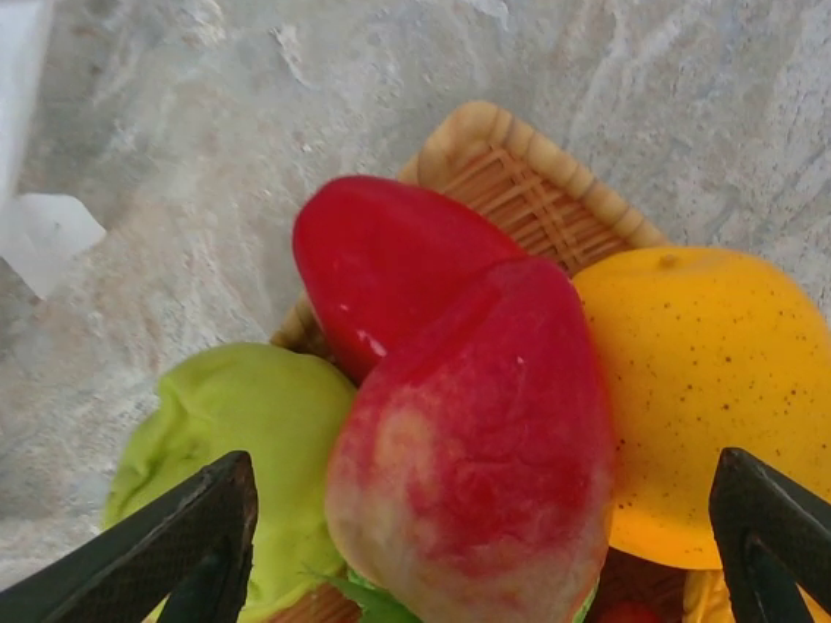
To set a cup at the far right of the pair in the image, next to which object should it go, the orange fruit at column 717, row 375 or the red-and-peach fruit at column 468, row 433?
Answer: the orange fruit
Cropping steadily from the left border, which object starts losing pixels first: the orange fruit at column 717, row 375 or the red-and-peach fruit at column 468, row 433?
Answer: the red-and-peach fruit
